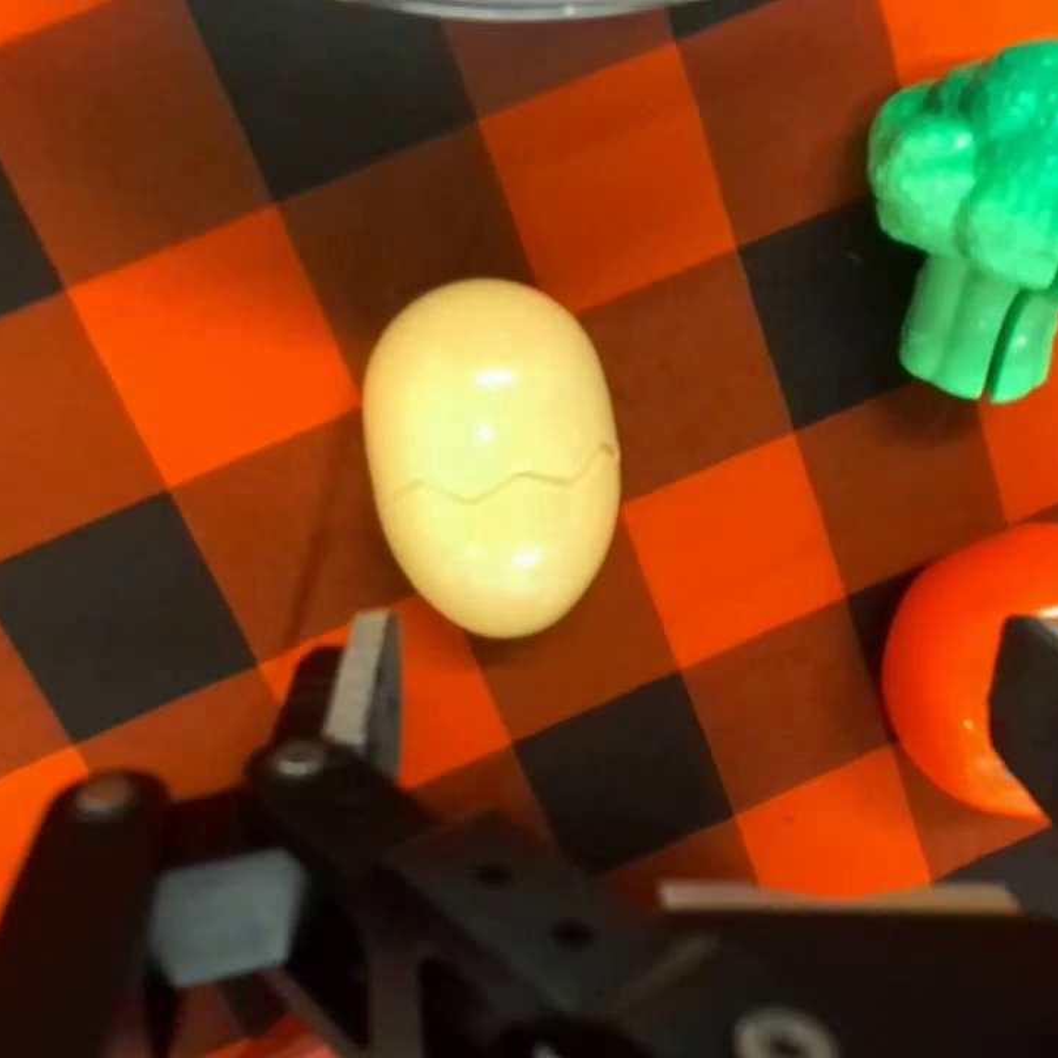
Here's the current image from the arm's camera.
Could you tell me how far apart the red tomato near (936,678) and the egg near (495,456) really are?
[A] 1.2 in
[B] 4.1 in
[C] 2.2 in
B
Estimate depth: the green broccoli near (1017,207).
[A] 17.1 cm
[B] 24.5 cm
A
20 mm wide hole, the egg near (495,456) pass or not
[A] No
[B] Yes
A
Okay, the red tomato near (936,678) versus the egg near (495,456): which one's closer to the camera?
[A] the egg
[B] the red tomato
A
